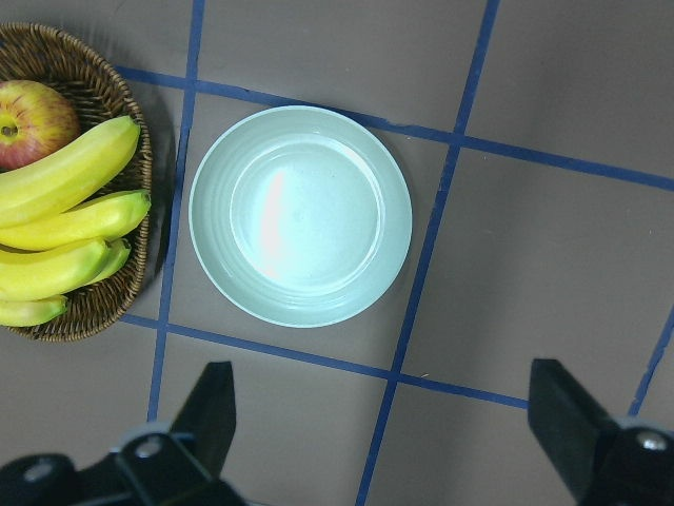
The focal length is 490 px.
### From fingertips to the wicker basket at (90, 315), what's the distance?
The fingertips are 39.7 centimetres from the wicker basket at (90, 315).

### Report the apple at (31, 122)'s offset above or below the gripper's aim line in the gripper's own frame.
The gripper's vertical error to the apple at (31, 122), expressed in its own frame, is 9.0 centimetres up.

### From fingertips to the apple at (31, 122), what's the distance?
The fingertips are 36.3 centimetres from the apple at (31, 122).

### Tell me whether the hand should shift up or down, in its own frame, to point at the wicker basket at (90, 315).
In the end effector's frame, pointing straight at the wicker basket at (90, 315) requires the gripper to move down.

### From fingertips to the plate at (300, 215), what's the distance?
The fingertips are 30.2 centimetres from the plate at (300, 215).

